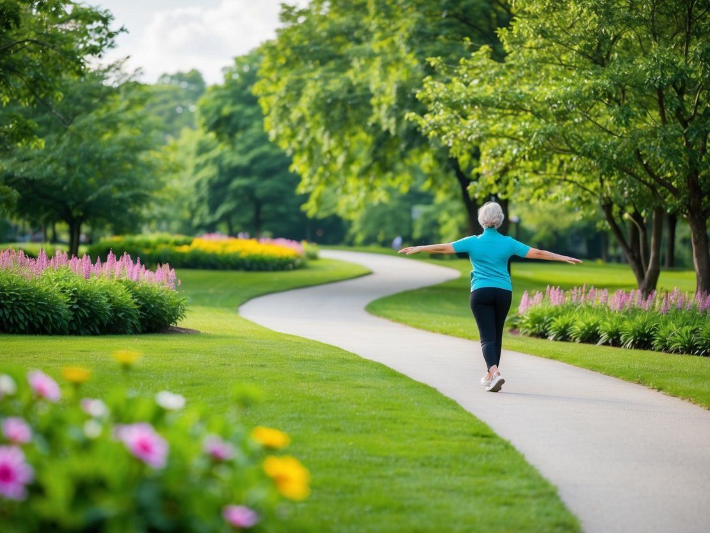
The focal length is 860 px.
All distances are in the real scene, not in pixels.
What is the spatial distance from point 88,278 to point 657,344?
9212mm

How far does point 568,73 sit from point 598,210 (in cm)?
1056

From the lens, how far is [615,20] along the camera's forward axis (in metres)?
14.0

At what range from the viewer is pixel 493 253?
911 cm

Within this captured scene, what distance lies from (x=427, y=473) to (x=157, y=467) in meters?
2.80

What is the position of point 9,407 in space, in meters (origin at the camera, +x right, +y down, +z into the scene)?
(-1.42, 0.58, 3.54)

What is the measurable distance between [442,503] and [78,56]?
44.3ft

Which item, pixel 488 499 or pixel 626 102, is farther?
pixel 626 102

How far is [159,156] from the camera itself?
34.5 metres

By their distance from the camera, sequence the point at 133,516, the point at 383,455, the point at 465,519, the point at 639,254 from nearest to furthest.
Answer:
1. the point at 133,516
2. the point at 465,519
3. the point at 383,455
4. the point at 639,254

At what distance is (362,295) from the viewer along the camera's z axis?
25.5 m

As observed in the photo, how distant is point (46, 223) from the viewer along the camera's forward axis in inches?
1341

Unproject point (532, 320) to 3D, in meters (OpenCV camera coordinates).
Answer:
(3.35, 1.02, 16.19)

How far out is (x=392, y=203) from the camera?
65916 millimetres

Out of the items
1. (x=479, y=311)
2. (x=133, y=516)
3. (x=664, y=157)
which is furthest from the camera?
(x=664, y=157)

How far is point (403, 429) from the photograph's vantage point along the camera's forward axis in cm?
668

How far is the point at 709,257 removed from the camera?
51.6 feet

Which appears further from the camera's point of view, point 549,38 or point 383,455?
point 549,38

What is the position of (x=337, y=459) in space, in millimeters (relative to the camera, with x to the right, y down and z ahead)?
(-114, 1277, 5689)

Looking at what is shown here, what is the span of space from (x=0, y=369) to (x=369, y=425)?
3165 millimetres

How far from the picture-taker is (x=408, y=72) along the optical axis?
23.1 meters

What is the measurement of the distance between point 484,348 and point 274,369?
2.29 metres

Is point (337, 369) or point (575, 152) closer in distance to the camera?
point (337, 369)
